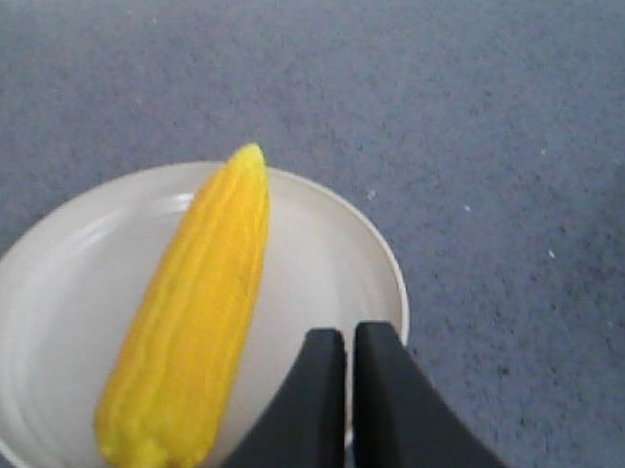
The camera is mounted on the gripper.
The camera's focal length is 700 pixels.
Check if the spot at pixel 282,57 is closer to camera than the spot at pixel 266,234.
nope
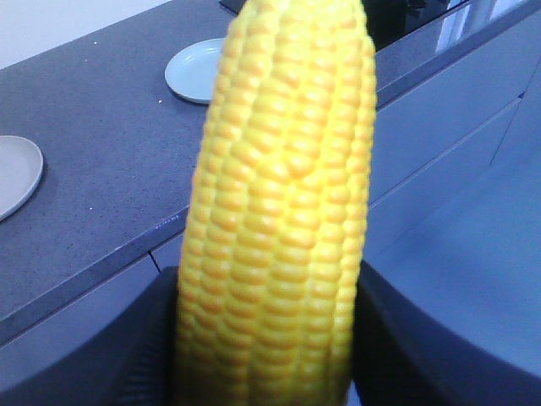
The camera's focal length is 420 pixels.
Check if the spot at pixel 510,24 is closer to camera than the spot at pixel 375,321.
nope
